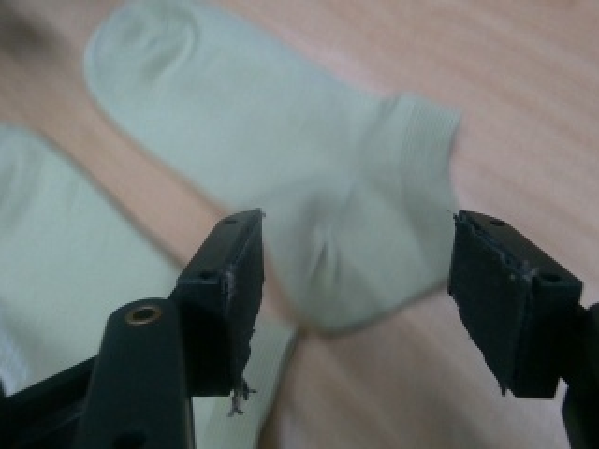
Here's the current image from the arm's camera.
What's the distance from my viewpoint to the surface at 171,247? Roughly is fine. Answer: 15 cm
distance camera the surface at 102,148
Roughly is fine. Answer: 18 cm
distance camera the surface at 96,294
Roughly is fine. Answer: 15 cm
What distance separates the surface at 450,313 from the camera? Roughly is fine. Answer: 13 cm
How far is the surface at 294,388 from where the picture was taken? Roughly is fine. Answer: 13 cm
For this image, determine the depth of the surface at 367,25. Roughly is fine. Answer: 19 cm
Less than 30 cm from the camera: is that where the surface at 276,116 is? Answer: Yep
